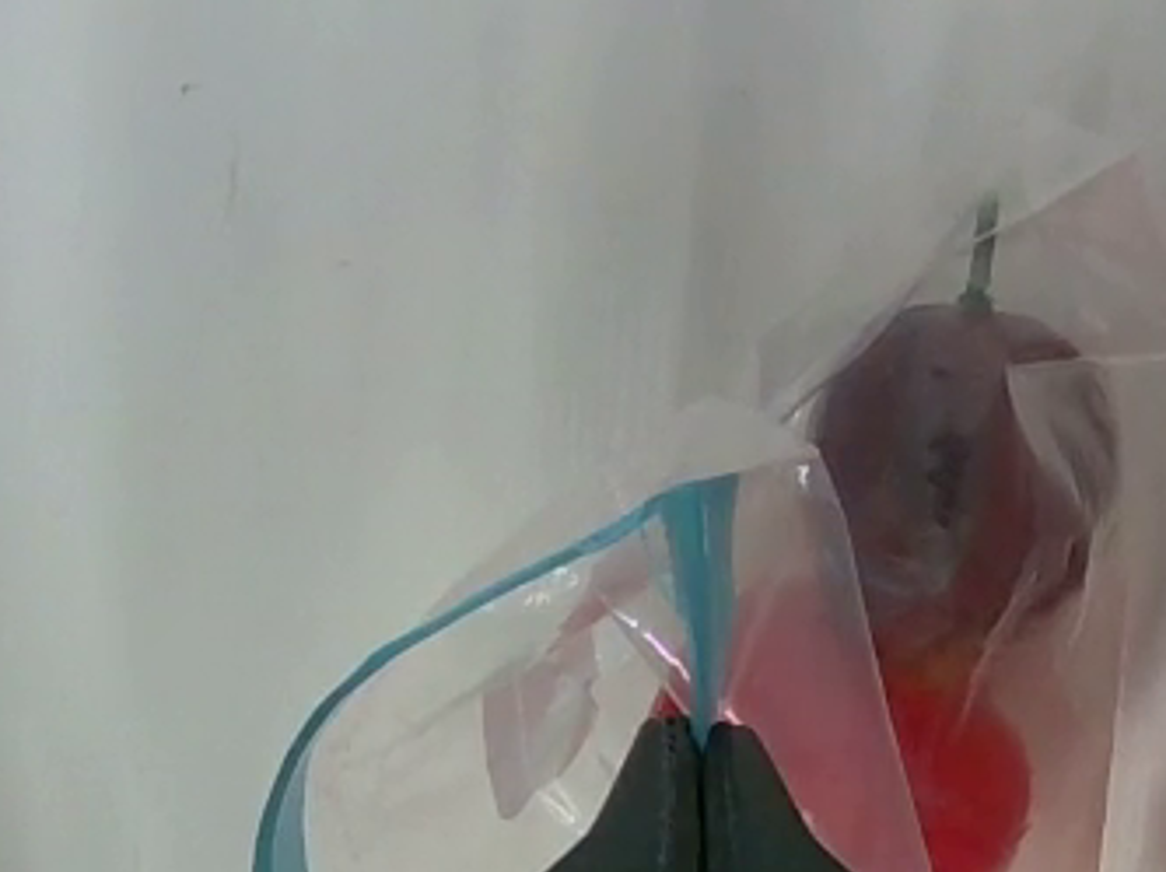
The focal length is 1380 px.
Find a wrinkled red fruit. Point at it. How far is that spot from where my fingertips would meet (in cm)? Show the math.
Where the fingertips would meet: pixel (701, 750), depth ≈ 14.9 cm
Wrinkled red fruit: pixel (964, 443), depth ≈ 29.9 cm
Ahead = object depth − fingertip depth = 29.9 − 14.9 = 15.0 cm
Right of the fingertips ≈ 5.5 cm
Down from the fingertips ≈ -4.7 cm
Straight-line distance = √(ahead² + right² + down²) = √(15.0² + 5.5² + (-4.7)²) = 16.7 cm
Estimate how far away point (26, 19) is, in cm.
42.0
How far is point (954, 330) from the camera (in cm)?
29.9
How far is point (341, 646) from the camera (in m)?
0.41
